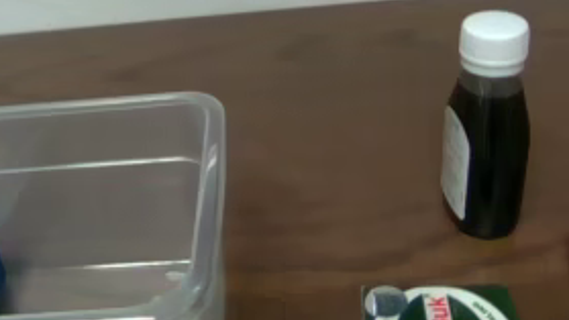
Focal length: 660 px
Of the bottle and the white cap at 494,29, the smaller one in real life is the white cap.
Sliding the white cap at 494,29 over to the bottle would move it in the image in this vertical direction: down.
Answer: to be horizontally centred in the photo, the bottle moves left.
